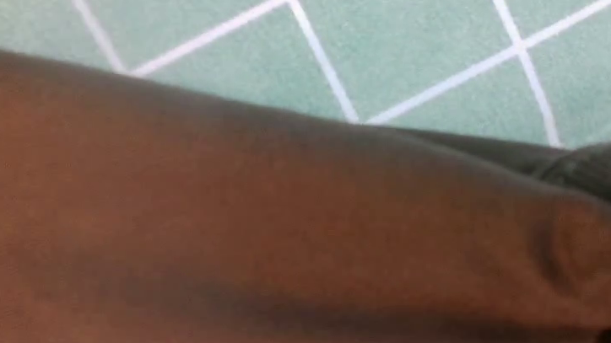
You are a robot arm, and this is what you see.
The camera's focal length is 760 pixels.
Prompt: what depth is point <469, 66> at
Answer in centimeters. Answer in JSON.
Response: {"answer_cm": 19.4}

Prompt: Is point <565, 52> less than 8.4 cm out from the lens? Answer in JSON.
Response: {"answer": false}

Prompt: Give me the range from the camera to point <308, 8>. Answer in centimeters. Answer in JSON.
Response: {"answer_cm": 18.9}

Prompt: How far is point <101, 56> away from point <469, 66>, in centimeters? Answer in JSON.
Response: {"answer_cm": 9.1}

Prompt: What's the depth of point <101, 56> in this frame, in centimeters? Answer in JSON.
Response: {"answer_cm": 19.1}

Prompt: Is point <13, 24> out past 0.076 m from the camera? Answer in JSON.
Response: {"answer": true}

